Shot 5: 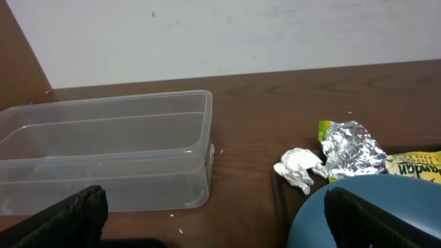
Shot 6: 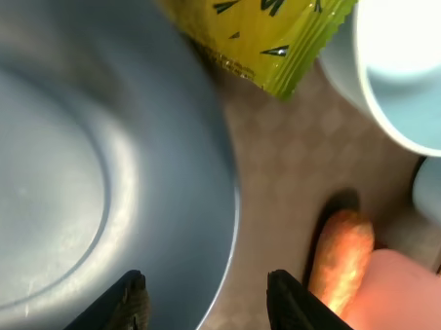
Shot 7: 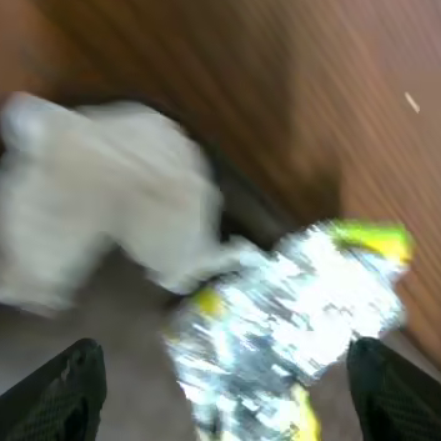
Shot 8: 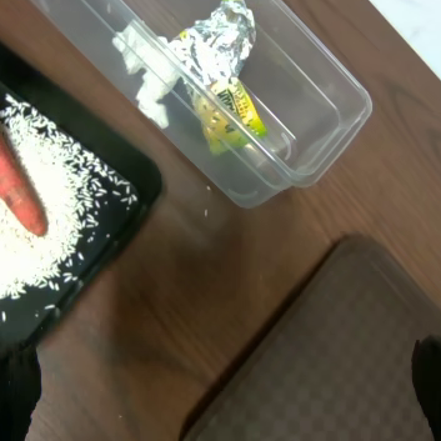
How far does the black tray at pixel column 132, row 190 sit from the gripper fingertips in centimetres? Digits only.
26.9
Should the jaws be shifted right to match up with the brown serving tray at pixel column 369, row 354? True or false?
True
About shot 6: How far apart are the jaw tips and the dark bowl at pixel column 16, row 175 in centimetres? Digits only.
9.3
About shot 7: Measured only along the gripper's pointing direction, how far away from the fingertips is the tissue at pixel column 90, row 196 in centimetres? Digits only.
2.3
